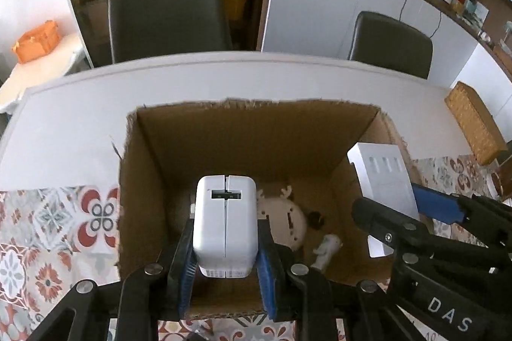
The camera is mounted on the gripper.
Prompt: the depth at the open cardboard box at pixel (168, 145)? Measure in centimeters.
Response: 21.0 centimeters.

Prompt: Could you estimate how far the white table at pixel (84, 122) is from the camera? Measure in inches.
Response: 14.2 inches.

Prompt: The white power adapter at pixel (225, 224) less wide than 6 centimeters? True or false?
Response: True.

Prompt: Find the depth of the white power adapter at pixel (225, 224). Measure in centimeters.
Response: 9.9 centimeters.

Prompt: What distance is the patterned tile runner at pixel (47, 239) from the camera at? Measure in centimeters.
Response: 25.4 centimeters.

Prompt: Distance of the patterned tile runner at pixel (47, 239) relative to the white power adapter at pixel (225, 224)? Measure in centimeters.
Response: 31.5 centimeters.

